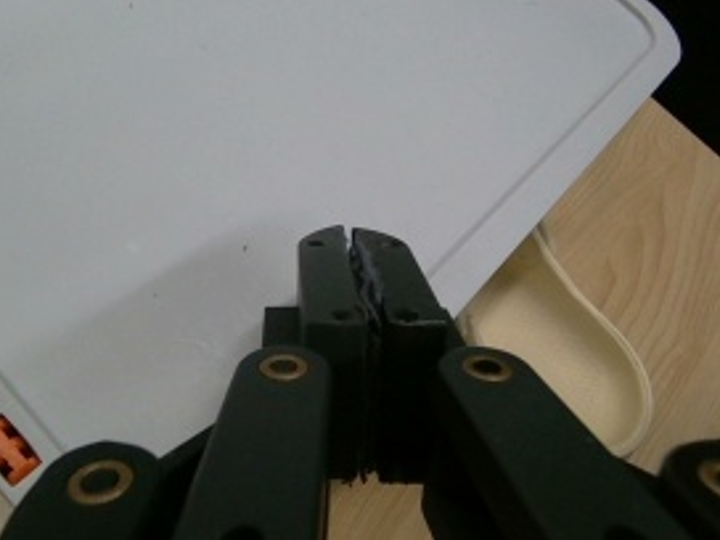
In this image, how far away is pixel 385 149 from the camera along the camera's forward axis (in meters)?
0.141

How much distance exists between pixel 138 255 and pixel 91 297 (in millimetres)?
12

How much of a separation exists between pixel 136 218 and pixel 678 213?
0.458 metres

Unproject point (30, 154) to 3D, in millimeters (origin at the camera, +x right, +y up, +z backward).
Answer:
(-64, 22, -105)

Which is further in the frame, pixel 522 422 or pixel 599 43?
pixel 599 43

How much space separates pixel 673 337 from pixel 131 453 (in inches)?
16.16

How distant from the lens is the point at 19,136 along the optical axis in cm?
10.6

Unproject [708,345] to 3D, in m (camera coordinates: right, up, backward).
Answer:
(0.228, -0.050, -0.409)

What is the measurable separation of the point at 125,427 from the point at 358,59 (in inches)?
4.31

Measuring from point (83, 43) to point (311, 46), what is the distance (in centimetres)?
5.6

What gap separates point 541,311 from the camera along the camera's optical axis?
365 mm

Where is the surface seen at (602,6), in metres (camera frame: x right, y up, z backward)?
(0.084, 0.092, -0.211)

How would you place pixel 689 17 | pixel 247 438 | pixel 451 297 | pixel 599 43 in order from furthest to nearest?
pixel 689 17, pixel 599 43, pixel 451 297, pixel 247 438

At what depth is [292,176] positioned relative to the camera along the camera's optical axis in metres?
0.127

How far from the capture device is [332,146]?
13.6 centimetres

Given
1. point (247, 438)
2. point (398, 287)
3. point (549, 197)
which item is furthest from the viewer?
point (549, 197)

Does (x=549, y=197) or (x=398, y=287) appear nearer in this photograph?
(x=398, y=287)

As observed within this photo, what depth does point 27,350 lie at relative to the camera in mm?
89

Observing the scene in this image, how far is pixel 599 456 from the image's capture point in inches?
2.39

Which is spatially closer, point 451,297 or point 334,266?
point 334,266

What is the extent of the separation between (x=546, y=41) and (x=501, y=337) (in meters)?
0.193

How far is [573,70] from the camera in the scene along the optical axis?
0.185 m

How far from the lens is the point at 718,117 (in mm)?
629
